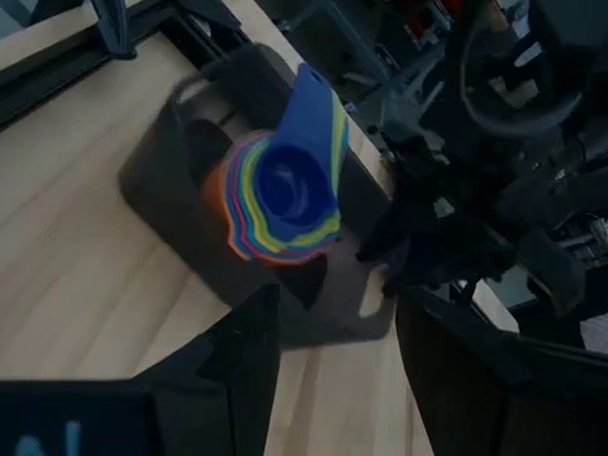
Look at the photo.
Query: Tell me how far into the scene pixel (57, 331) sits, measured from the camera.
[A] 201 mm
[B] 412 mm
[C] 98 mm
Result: A
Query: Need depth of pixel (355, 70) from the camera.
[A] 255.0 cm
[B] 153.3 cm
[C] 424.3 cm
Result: A
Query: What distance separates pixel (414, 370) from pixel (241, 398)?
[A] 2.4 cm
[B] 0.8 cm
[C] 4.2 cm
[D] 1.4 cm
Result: C
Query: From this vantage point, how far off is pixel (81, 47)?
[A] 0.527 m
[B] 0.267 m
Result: B
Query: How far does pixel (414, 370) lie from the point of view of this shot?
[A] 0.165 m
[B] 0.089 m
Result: B
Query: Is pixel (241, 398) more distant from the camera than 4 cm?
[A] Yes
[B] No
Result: A
